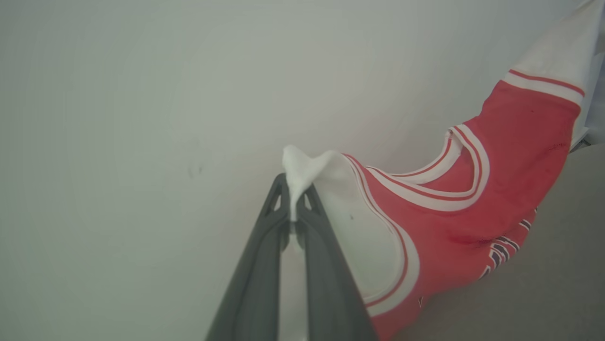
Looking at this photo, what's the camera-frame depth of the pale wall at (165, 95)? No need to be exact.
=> ~22 cm
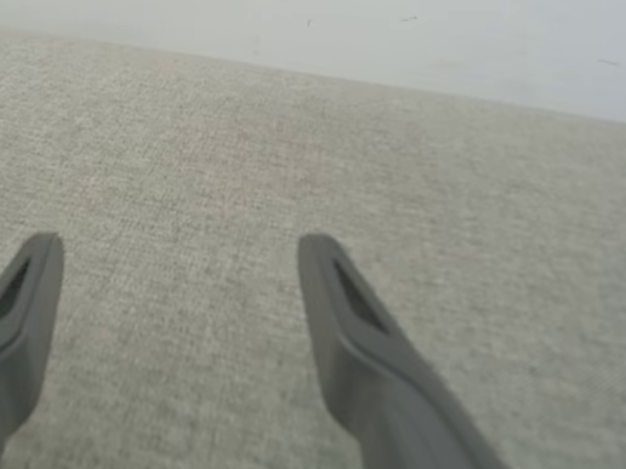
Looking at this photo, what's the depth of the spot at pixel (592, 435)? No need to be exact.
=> ~13 cm
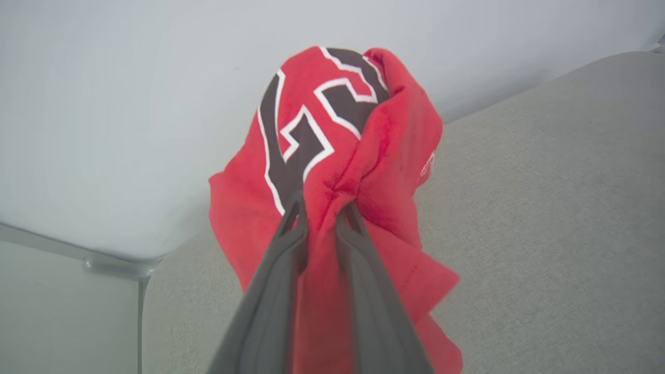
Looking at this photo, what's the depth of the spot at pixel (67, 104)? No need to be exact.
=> ~33 cm
